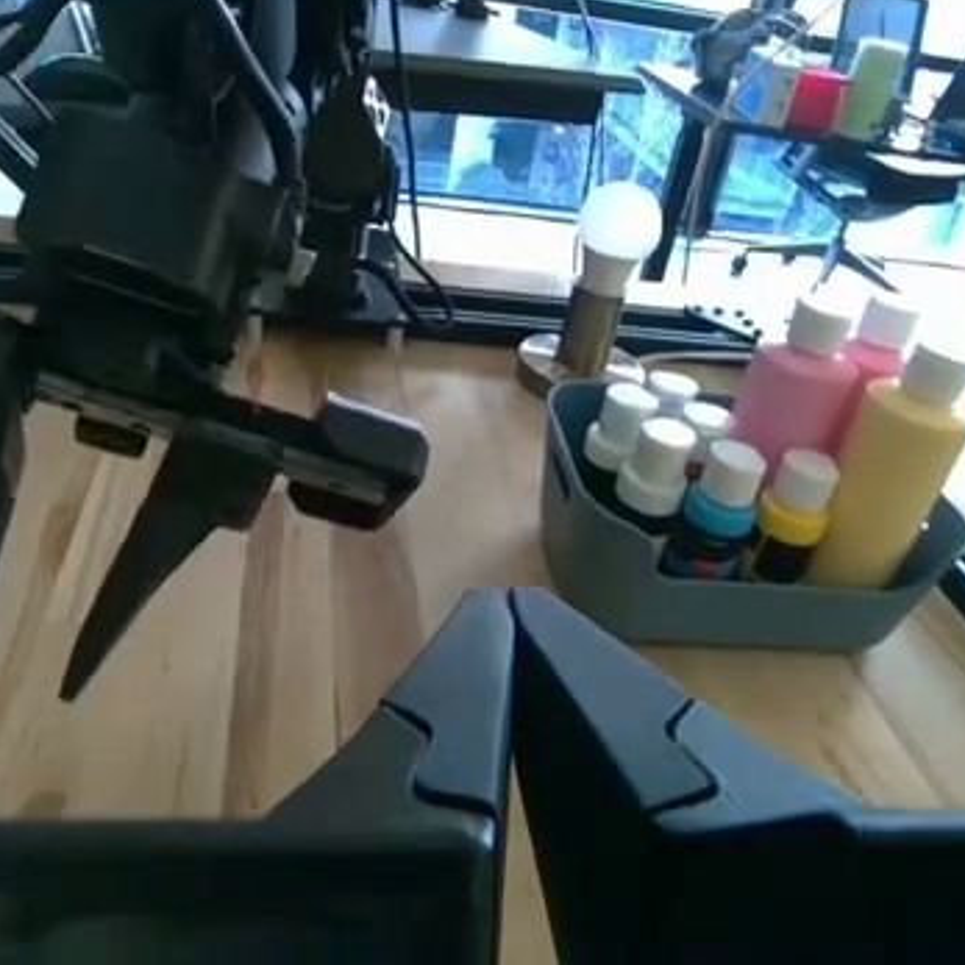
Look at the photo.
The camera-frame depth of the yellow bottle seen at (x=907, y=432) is 409 mm.
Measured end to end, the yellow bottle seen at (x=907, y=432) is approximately 124 mm.
